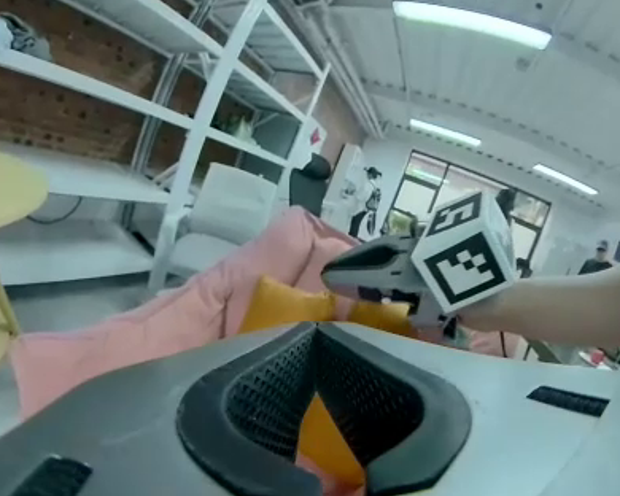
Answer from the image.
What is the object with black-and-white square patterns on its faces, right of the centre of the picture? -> A cube with printed markers
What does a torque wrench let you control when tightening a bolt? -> A torque wrench lets you control how much turning force is applied to the bolt.
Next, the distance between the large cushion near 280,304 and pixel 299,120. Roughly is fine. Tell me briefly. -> Around 1.9 m.
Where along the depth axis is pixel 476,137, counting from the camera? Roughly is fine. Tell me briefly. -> Somewhere near 3.1 m.
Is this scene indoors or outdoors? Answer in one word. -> Indoors
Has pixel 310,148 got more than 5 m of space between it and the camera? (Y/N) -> N
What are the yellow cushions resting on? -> The yellow cushions are resting on a pink, sofa-like piece of soft furniture.
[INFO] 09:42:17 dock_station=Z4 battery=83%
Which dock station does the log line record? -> The log line records dock station Z4.
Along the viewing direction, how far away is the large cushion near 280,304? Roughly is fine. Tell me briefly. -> Depth: 0.5 m.
